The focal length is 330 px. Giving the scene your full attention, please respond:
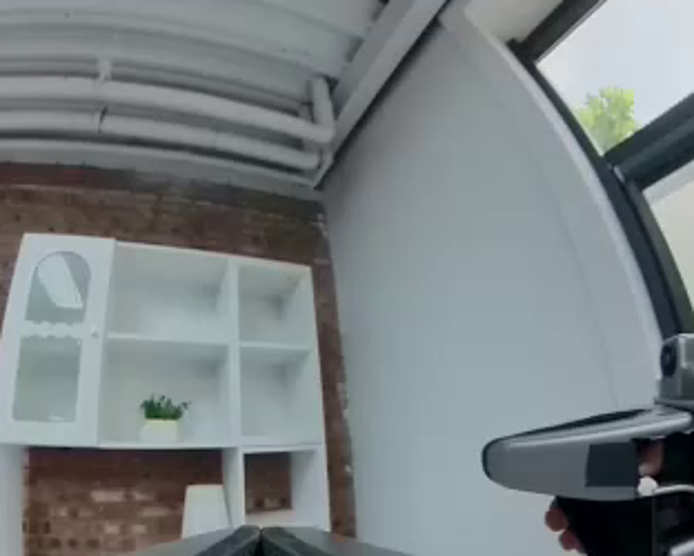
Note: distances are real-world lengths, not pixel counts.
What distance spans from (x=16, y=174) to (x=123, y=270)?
86.1 cm

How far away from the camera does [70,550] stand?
608mm

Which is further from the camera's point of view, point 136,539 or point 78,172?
point 78,172

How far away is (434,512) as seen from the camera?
0.987 metres

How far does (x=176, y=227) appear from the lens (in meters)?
1.408

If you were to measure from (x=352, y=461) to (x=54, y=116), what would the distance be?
1.952 metres

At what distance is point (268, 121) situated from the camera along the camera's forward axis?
1.373 meters

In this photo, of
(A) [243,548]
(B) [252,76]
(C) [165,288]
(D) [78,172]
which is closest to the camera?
(A) [243,548]

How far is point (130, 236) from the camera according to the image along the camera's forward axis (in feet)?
4.156

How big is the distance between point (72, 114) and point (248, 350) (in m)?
1.221

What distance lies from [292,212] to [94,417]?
140.4cm

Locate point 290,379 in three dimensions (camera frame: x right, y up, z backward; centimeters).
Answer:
(-20.6, -38.1, -123.0)

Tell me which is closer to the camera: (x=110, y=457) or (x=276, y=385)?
(x=110, y=457)

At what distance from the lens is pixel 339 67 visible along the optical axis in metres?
1.654

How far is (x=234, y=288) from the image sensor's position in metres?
1.090

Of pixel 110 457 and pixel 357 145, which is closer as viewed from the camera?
pixel 110 457

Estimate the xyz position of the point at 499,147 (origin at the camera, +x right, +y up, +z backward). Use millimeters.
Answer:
(488, 419, -1097)

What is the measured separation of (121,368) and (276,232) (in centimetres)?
100.1

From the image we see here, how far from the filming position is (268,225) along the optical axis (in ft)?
5.540

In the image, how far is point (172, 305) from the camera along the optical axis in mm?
1156

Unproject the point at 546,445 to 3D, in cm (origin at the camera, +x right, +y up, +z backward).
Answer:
(9.5, -7.0, -13.9)

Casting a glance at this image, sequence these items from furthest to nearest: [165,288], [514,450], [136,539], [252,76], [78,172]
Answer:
1. [252,76]
2. [78,172]
3. [165,288]
4. [136,539]
5. [514,450]

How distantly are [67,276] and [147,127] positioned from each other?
0.771 metres
